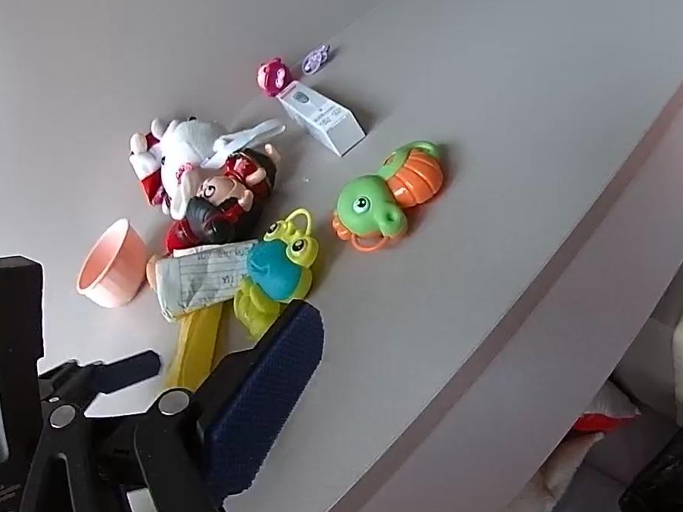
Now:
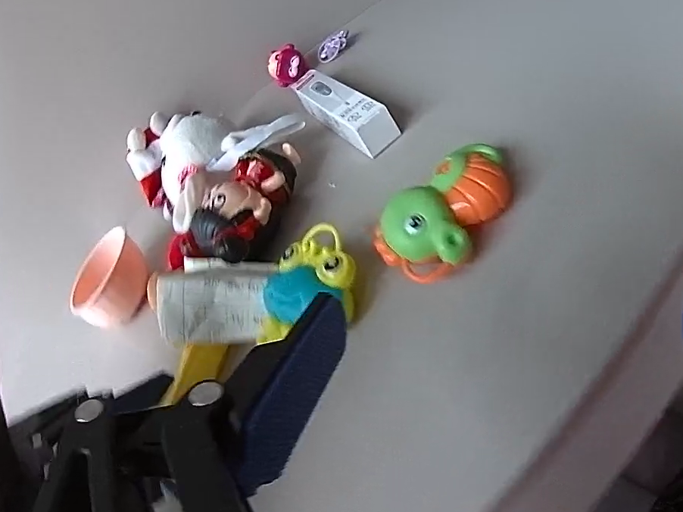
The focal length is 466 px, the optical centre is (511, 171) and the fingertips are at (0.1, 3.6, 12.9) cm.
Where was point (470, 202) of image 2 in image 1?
[407, 188]
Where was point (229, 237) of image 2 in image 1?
[217, 221]
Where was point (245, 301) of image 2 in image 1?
[234, 265]
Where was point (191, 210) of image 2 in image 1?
[186, 200]
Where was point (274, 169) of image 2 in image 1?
[257, 165]
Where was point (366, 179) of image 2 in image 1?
[334, 174]
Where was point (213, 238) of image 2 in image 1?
[204, 222]
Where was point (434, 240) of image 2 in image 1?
[376, 218]
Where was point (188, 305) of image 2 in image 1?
[184, 277]
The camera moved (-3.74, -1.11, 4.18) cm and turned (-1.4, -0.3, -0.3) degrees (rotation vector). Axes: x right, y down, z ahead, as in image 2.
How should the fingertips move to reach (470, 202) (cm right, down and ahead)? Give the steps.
Match in image 1: (407, 188)
Lens distortion: small
Without the rotation = (407, 188) rotated by (1.4, 0.3, 0.3) degrees = (410, 176)
Parallax in x = 410 - 470 = -60 px
Pixels from centre = 410 - 511 = -101 px
Depth = (focal length * move right - pixels from centre * move ahead) / parallax = (466 * (-3.74) - (-101) * 4.18) / (-60) = (-1742.84 - (-422.18)) / (-60) = -1320.66 / (-60) = 22.0 cm
Right of the camera = (x - centre x) * depth / focal length = (470 - 511) * 22.0 / 466 = -1.9 cm
Down from the camera = (y - centre y) * depth / focal length = (202 - 171) * 22.0 / 466 = 1.5 cm
Offset = (right, down, depth) - fingertips = (-1.9, 1.5, 22.0) - (0.1, 3.6, 12.9) = (-2.0, -2.1, 9.1) cm
If I closed now, would that point be between the fingertips? no
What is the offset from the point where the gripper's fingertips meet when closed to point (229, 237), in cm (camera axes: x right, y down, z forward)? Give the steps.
Match in image 1: (217, 221)
Lens distortion: large, but it has little effect on this depth
Without the rotation = (217, 221) rotated by (1.4, 0.3, 0.3) degrees = (221, 208)
Parallax in y = 208 - 237 = -29 px
Pixels from centre = 208 - 171 = 37 px
Depth = (focal length * move down - pixels from centre * move ahead) / parallax = (466 * (-1.11) - 37 * 4.18) / (-29) = (-517.26 - 154.66) / (-29) = -671.92 / (-29) = 23.2 cm
Right of the camera: about -16.3 cm
Down from the camera: about 3.8 cm
Offset = (right, down, depth) - fingertips = (-16.3, 3.8, 23.2) - (0.1, 3.6, 12.9) = (-16.4, 0.2, 10.3) cm
If I closed now, would that point be between the fingertips? no
